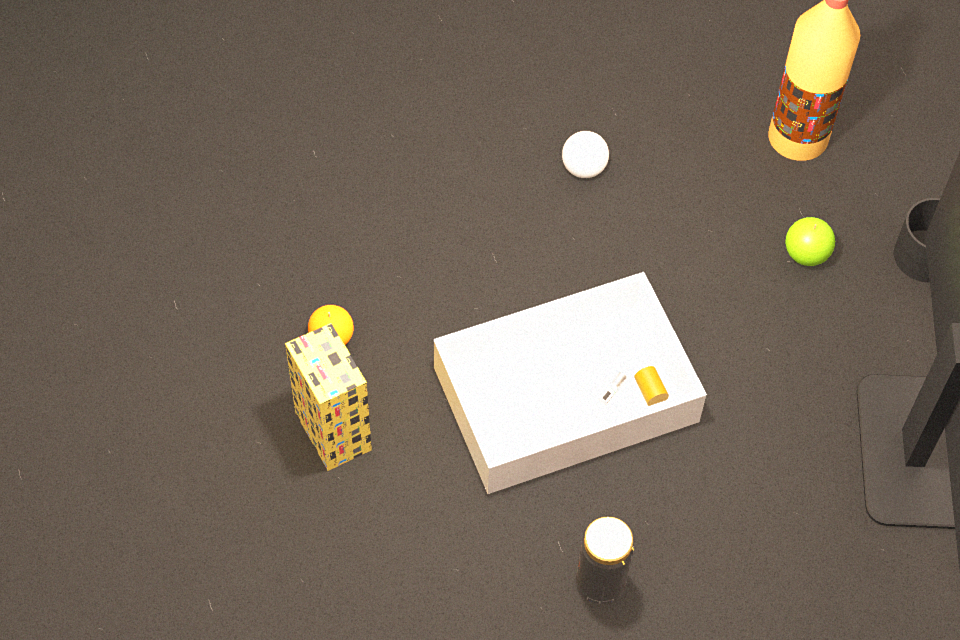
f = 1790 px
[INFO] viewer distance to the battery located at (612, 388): 2.4 meters
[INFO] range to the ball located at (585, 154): 2.5 meters
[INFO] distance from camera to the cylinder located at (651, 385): 2.4 meters
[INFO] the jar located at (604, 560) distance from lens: 2.1 meters
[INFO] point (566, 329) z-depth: 2.4 meters
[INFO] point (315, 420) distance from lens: 2.2 meters
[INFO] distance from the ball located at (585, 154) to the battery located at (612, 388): 0.4 meters
